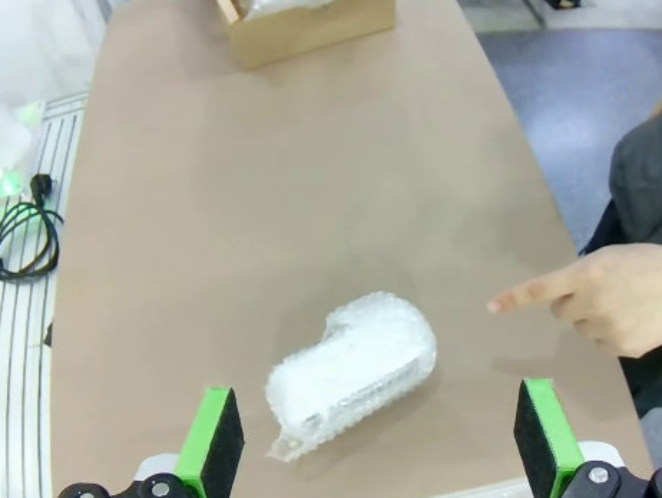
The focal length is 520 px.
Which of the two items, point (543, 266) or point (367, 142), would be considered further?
point (367, 142)

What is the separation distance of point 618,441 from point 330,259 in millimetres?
349

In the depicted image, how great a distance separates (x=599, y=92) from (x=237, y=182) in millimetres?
1862

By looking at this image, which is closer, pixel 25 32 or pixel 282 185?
pixel 282 185

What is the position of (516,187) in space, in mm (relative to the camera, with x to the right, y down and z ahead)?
(215, -72, 578)

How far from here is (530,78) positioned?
1.958 m

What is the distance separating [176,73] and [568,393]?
26.49 inches

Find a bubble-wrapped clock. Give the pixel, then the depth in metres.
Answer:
(344, 375), 0.409 metres

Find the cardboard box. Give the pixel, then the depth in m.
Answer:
(300, 30), 0.694 m

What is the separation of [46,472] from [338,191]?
0.537 meters

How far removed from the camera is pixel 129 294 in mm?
553

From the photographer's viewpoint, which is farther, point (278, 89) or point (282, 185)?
point (278, 89)

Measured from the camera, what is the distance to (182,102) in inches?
27.50

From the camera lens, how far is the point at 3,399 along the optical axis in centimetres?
64.0

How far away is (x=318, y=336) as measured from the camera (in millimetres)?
511

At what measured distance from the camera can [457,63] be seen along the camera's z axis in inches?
27.25

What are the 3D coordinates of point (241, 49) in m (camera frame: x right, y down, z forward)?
(-0.128, -0.277, 0.688)

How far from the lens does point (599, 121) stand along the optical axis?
1822mm

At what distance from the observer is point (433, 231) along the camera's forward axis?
558mm
